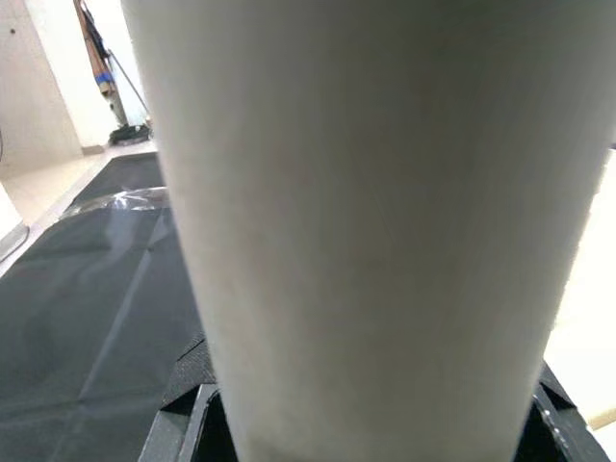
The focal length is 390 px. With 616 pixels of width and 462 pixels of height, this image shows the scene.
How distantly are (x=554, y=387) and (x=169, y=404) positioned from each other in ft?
0.228

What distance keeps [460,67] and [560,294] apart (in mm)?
39

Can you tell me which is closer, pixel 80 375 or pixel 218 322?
pixel 218 322

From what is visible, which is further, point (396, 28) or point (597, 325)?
point (597, 325)

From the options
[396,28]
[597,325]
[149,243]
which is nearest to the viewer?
[396,28]

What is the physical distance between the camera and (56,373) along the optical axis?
30.6 centimetres

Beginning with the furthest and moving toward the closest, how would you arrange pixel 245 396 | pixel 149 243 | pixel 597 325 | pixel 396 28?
pixel 149 243 → pixel 597 325 → pixel 245 396 → pixel 396 28

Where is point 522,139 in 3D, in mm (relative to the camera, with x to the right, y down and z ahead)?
(26, -11, 47)

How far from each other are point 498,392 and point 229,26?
0.213 ft

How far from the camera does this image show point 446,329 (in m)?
0.054

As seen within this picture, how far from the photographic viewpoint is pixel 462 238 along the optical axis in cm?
5.0

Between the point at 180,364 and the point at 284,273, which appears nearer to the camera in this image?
the point at 284,273

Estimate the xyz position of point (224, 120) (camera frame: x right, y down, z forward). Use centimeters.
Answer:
(-1.1, -1.3, 4.9)

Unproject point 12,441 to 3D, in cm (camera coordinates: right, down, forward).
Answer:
(-20.2, 14.6, 26.0)

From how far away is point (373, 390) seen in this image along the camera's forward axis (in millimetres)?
57

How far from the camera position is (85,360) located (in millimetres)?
316

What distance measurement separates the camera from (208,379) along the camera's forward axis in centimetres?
7.0

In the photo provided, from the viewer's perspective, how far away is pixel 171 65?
0.049 metres

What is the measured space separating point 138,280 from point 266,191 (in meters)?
0.400

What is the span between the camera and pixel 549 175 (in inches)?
1.94

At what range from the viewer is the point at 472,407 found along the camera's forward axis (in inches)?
2.37

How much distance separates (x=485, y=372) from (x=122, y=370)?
315mm

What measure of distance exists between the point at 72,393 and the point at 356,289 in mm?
323
